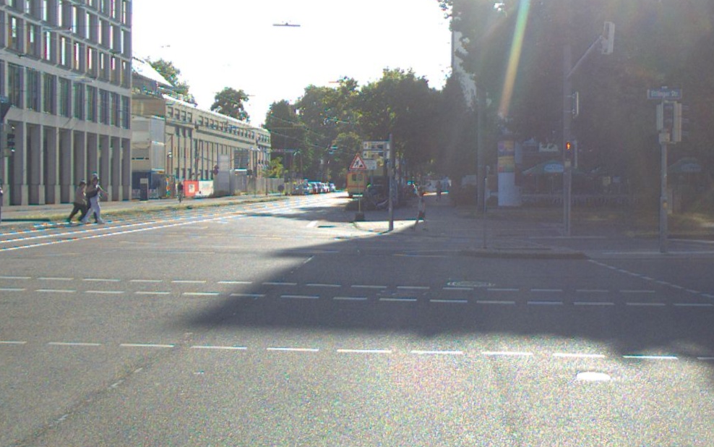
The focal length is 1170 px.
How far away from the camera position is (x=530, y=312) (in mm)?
14919

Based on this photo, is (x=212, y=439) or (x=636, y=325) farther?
(x=636, y=325)

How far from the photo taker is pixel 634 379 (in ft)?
32.2

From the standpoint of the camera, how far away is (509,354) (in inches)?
435

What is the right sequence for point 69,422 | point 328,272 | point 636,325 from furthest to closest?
point 328,272 > point 636,325 > point 69,422

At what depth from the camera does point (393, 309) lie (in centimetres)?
1506

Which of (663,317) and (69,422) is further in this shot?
(663,317)

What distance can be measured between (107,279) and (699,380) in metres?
11.3

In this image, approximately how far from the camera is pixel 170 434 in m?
7.56

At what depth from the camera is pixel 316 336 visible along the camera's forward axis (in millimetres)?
12419

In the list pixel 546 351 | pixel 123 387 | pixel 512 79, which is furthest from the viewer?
pixel 512 79

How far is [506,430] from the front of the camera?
763 cm

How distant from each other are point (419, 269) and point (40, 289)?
703cm

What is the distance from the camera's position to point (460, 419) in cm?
807

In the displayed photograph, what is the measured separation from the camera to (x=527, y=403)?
8.67 metres

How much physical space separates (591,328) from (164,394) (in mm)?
5993

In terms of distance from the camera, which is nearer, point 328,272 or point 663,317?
point 663,317

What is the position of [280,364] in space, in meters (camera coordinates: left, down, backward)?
(0.67, 1.20, -10.56)

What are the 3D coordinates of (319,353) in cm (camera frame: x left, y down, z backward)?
(34, 116, -1113)

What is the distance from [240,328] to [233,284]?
5.27 meters

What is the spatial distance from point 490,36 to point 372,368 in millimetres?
38341

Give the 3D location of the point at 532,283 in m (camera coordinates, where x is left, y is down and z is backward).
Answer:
(-2.86, 0.93, -18.93)

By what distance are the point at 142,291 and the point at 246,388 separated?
315 inches
